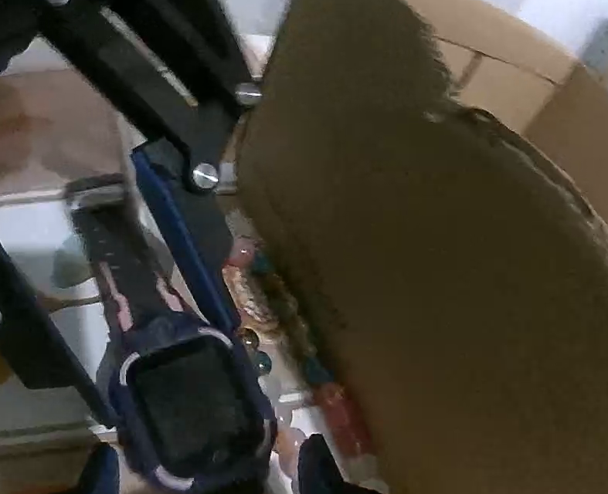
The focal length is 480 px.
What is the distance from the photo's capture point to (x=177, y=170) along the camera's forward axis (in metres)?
0.111

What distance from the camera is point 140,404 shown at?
115 mm

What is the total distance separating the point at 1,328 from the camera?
3.58 inches

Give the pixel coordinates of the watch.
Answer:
[199, 417]

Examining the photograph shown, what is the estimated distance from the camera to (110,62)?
9.3 centimetres

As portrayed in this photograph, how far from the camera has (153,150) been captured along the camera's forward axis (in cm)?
10.7

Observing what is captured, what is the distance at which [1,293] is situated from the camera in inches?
3.49

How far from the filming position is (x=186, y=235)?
0.118 metres

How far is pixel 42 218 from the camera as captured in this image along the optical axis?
0.587 feet

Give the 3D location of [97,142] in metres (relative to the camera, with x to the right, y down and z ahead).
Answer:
(-0.099, -0.056, 0.218)
